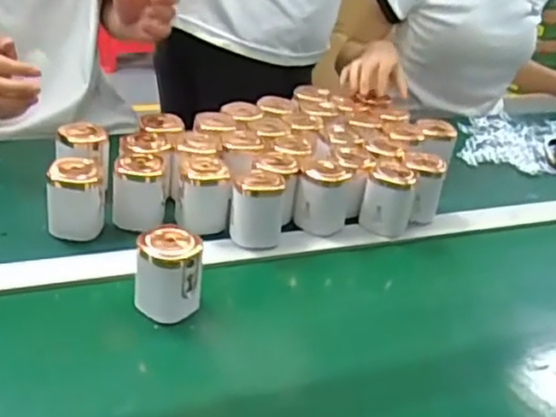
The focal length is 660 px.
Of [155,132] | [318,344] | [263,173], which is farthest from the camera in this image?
[318,344]

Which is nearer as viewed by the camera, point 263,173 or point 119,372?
point 263,173

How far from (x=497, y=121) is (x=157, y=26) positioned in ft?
1.962

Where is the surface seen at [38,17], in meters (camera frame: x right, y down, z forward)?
(-0.370, -0.296, 1.014)

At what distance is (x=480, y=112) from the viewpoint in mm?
1185

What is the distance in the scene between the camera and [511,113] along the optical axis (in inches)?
48.24

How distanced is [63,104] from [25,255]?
0.270 metres

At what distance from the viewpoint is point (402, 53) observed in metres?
1.180

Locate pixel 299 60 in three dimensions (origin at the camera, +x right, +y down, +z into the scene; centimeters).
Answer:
(3.6, -24.8, 111.0)

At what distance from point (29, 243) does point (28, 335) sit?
12.8cm

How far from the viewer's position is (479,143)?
1052 mm

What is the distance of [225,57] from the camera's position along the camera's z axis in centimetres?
108.2

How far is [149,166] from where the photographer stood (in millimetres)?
725

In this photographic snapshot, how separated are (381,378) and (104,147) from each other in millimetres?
516

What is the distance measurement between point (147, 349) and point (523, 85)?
856 mm

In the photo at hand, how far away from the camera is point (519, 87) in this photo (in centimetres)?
128.8

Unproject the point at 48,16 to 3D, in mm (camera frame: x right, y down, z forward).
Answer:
(-360, -301, 1027)

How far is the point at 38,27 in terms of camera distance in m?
1.020

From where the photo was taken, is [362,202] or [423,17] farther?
[423,17]

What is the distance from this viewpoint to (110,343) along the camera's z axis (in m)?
0.974

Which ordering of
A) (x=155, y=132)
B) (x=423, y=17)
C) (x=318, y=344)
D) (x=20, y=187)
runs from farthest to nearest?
(x=423, y=17), (x=318, y=344), (x=20, y=187), (x=155, y=132)

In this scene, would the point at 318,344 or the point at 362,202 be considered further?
the point at 318,344

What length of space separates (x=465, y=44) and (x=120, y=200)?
0.700 meters
